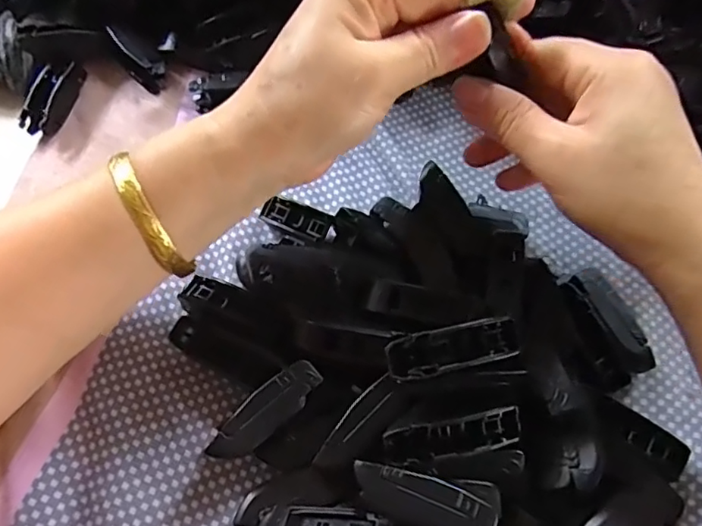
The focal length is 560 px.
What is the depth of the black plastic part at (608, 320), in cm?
27.9
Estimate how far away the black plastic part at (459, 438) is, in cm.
22.3
